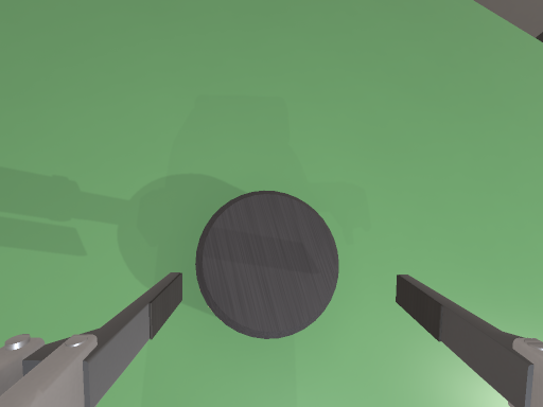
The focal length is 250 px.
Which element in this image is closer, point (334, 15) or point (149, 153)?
point (149, 153)

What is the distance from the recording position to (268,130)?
0.692 ft

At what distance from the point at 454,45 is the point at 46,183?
0.437 metres

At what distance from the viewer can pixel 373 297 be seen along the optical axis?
179 millimetres

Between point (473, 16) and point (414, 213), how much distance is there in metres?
0.322

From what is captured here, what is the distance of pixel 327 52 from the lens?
0.256 meters

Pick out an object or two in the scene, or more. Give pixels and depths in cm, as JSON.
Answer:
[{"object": "can", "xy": [266, 264], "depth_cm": 13.9}]

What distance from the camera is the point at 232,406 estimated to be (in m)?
0.143

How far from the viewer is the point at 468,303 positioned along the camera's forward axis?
191mm

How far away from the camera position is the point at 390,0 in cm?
30.8

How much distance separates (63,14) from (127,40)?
58 mm

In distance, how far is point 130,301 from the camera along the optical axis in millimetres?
152

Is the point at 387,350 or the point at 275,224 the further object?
the point at 387,350

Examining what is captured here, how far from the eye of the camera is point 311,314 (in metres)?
0.134

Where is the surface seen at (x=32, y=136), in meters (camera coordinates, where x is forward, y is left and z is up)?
(0.174, 0.169, 0.048)

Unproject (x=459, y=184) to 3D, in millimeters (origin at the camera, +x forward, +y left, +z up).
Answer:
(229, -175, 17)

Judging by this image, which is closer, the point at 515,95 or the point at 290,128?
the point at 290,128
